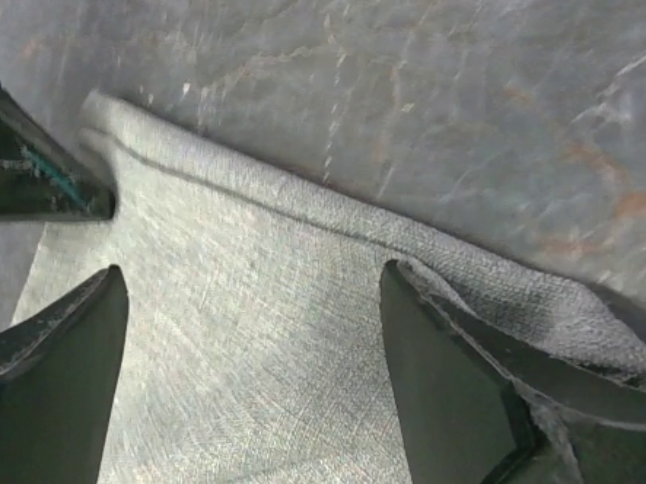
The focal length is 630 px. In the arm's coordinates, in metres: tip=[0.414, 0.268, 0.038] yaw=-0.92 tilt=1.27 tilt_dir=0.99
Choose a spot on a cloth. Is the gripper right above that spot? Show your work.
Cloth: pixel (253, 465)
Where the gripper would land: (335, 288)
Gap right in the picture ≈ -0.033 m
Gap up in the picture ≈ -0.048 m
Picture right, in the arm's axes = (cos(yaw), sin(yaw)) = (cos(-0.92), sin(-0.92)) = (0.606, -0.796)
Picture up, in the arm's axes = (-sin(yaw), cos(yaw)) = (0.796, 0.606)
Move = gap right · picture right + gap up · picture up = -0.033 · (0.606, -0.796) + (-0.048) · (0.796, 0.606) = (-0.058, -0.003) m
Goal = tip + move = (0.414, 0.268) + (-0.058, -0.003) = (0.356, 0.265) m
Distance to move = √((-0.058)² + (-0.003)²) = 0.058 m
Lined up (within 0.02 m)? 0.058 ≥ 0.02, so no
